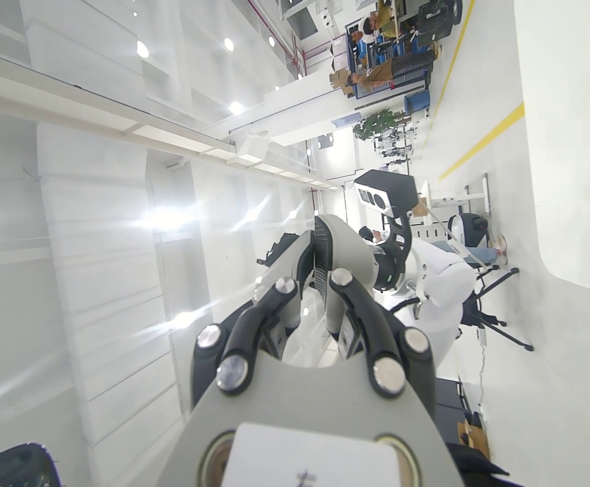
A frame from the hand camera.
Am I right that the spot at pixel [173, 164] is closer to the camera than the spot at pixel [88, 234], or not? True or false? -> false
Compute the depth difference, the spot at pixel [334, 101] minus the spot at pixel [469, 115]. Tell me briefly. -> That's about 2.17 meters.
Which is the far one, the spot at pixel [482, 131] or the spot at pixel [211, 242]? Tell me briefly. -> The spot at pixel [211, 242] sits farther back.
The spot at pixel [358, 89] is how far from the camera? Tell me briefly. -> Approximately 4.46 meters.
Estimate how far the spot at pixel [469, 115] lies from the spot at pixel [334, 101] in the physical scene. Tell me briefly. -> Looks like 3.02 meters.
Using depth, how far is the spot at pixel [88, 234] from the spot at pixel [482, 131]? Tell me briefly. -> They're about 5.63 meters apart.
